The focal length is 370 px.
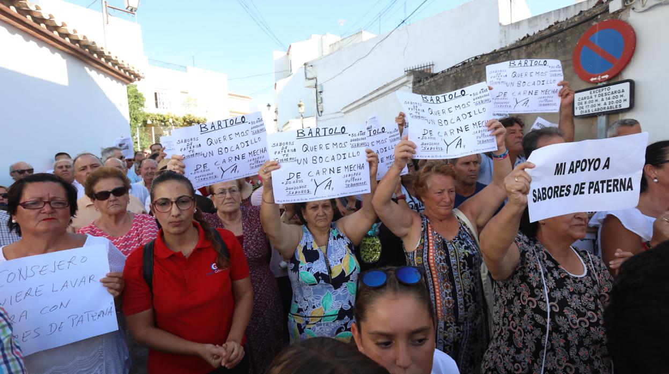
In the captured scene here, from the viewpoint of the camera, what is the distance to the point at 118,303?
2361mm

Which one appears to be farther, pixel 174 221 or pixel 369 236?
pixel 369 236

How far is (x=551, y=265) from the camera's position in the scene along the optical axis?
82.1 inches

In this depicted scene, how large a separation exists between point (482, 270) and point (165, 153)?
3.31m

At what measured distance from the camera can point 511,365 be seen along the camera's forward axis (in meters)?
2.11

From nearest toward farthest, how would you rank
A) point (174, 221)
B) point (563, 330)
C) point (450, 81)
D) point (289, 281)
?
point (563, 330) < point (174, 221) < point (289, 281) < point (450, 81)

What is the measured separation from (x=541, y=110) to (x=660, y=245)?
3196 millimetres

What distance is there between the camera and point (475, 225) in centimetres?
280

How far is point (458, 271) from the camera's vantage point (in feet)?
8.38

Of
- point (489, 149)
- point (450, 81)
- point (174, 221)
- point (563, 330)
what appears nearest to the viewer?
point (563, 330)

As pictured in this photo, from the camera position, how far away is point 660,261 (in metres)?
0.82

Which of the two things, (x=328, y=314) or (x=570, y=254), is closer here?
(x=570, y=254)

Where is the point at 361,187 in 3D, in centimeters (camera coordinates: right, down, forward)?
(22, 0, 296)

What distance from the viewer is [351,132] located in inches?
120

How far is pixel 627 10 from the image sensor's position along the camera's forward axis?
4938 mm

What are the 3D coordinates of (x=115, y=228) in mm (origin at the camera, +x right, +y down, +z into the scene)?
(-1815, 345, 3057)

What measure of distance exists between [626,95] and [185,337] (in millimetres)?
5905

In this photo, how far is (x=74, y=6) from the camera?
43.1 ft

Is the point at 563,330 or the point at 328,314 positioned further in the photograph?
the point at 328,314

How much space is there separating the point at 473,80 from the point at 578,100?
13.9 feet

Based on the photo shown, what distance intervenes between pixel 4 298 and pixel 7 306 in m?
0.04

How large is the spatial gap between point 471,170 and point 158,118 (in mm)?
24457

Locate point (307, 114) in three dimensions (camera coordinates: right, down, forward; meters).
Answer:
(-2.38, -6.45, 32.69)
